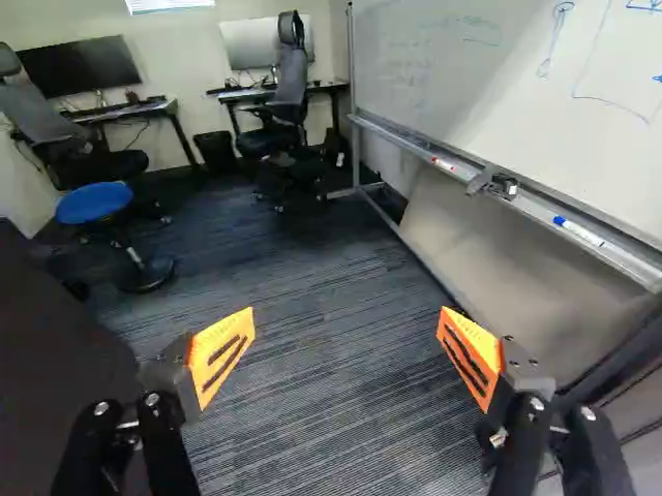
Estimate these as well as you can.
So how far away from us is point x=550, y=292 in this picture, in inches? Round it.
33
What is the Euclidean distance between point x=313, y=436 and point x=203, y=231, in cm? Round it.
164
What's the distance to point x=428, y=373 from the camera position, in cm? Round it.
101
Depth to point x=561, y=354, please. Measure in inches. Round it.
33
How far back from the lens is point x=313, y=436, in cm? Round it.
87
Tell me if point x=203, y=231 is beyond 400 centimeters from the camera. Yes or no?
no
